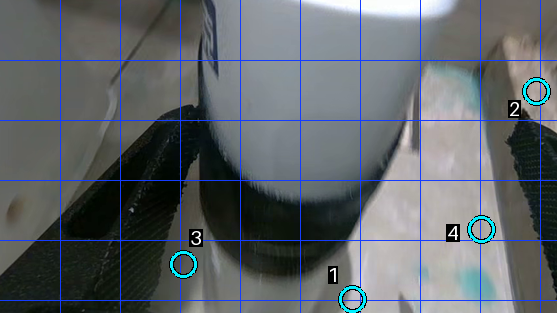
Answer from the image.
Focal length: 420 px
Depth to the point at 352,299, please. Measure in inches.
10.5 inches
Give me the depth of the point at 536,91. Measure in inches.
13.7 inches
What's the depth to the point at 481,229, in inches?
12.5 inches
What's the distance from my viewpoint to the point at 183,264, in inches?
10.5 inches
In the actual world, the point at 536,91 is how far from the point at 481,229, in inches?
5.3 inches
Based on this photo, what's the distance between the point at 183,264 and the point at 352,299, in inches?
4.3 inches
